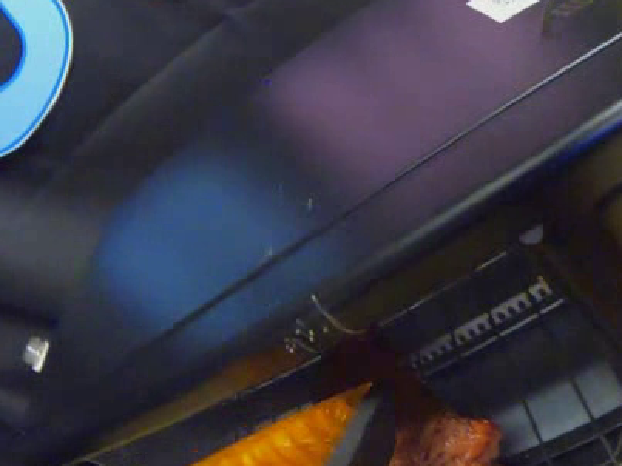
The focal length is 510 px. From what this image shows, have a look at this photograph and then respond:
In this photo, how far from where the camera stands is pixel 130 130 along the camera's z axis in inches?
24.92

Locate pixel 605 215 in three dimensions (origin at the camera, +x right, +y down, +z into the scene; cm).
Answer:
(5.4, -0.3, 8.2)

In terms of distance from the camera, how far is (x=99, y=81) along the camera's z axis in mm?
590

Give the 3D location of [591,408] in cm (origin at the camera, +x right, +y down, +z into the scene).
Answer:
(12.0, 9.8, 19.5)

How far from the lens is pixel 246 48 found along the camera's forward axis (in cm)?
56.8

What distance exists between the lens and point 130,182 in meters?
0.681

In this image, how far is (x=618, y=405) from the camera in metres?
0.187

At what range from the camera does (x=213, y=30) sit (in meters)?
0.553

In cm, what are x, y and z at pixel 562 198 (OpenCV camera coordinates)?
(4.4, -0.7, 8.0)

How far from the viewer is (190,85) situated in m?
0.597

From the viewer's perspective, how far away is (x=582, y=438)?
0.191m

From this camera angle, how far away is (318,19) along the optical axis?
0.541 metres
